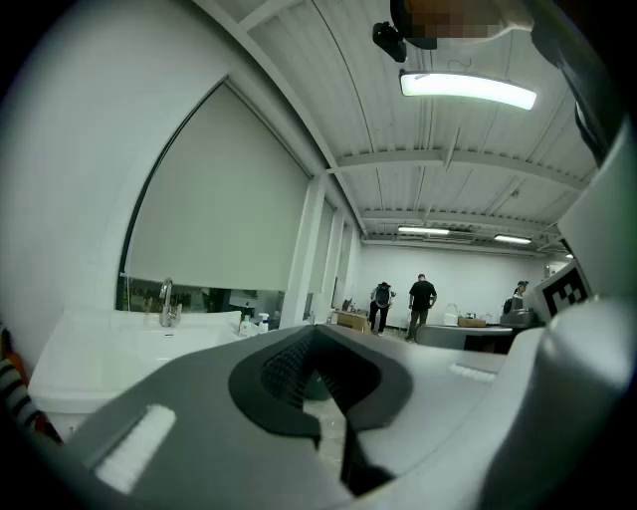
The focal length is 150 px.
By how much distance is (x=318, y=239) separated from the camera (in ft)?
7.919

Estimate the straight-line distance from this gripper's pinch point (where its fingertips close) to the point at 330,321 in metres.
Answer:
2.538

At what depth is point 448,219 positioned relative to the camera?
8.339ft

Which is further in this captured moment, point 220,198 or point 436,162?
point 436,162

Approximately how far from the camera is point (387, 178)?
2212 mm

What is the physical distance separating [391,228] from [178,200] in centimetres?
449.0

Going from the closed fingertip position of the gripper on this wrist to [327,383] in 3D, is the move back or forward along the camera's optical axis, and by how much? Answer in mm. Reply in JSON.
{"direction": "back", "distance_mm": 32}

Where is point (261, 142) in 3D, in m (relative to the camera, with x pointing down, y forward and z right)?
(-1.024, 1.189, -0.503)

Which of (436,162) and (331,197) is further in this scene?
(331,197)

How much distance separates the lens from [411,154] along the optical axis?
1.490 meters

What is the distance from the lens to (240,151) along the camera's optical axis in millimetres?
1022

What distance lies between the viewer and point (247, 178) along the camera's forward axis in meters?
1.129

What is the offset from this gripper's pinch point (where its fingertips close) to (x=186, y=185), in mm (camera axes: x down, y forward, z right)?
(-464, 611, -805)

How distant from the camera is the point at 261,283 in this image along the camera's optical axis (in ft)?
4.493

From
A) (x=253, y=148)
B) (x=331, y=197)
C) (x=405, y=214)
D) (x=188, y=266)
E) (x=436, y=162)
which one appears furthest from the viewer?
(x=405, y=214)

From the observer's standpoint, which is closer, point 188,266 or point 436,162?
point 188,266

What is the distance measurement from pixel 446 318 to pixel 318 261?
141.35 inches

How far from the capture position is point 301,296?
1757 millimetres

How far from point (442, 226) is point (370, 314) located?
283.5 cm

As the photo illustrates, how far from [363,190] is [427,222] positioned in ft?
5.790

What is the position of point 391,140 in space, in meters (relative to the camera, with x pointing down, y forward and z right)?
(-1.388, 1.507, 0.964)

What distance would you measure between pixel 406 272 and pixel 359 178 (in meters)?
3.056

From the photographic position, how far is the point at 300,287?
1729mm

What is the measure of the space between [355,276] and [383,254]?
3.505 ft

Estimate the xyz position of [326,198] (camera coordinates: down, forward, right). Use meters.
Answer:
(-0.956, 2.621, 0.221)

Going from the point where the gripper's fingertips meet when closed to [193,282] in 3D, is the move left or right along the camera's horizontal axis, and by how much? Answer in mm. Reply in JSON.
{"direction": "left", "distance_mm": 799}

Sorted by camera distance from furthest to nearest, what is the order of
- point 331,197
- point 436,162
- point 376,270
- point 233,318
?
point 376,270
point 331,197
point 436,162
point 233,318
